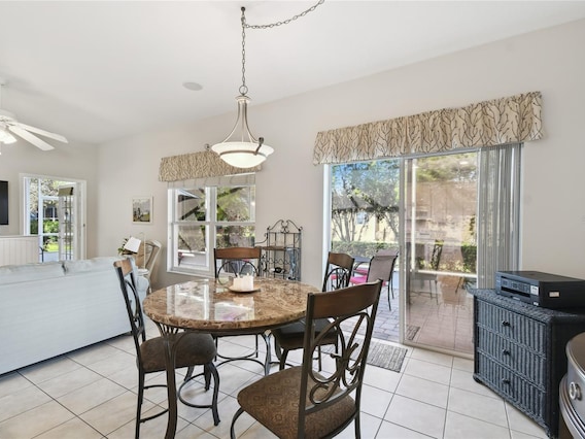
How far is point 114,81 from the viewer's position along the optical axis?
3.42 meters

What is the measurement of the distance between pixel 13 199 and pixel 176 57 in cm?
437

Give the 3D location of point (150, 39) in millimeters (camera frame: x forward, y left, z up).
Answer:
(2618, 1279, 1622)

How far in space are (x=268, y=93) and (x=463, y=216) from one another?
8.65 ft

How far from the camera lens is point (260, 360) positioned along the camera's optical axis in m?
2.73

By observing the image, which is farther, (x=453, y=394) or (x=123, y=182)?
(x=123, y=182)

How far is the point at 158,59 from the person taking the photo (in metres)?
2.93

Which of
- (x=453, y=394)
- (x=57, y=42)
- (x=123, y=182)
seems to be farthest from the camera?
(x=123, y=182)

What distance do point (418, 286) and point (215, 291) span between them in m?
2.15

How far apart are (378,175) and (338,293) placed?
2.65 meters

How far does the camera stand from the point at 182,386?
7.47 feet

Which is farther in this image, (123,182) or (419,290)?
(123,182)

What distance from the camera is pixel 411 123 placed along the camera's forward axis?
9.47 ft

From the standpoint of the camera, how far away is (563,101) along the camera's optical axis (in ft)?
7.68

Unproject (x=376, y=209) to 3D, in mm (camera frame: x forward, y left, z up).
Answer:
(3603, -1033, 120)

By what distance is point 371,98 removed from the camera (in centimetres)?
319

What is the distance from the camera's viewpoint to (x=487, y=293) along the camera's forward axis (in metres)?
2.31

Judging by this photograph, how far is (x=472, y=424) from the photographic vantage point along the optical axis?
1887 millimetres

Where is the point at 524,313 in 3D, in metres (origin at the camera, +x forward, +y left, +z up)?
(1.93, -1.52, -0.62)

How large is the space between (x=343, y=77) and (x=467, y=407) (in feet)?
10.5

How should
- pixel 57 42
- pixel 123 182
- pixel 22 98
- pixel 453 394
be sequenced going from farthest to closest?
1. pixel 123 182
2. pixel 22 98
3. pixel 57 42
4. pixel 453 394

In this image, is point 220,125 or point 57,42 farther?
point 220,125

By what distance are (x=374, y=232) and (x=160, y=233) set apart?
3.59 meters
